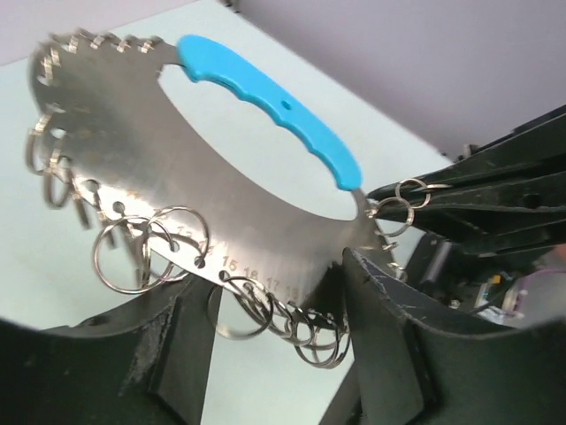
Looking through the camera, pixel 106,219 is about 104 mm away.
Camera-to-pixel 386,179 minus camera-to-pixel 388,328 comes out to 571 mm.
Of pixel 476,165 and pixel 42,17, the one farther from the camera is pixel 42,17.
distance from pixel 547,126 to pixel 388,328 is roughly 166 mm
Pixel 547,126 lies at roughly 180 mm from the camera.
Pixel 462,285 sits 548 mm from the camera.
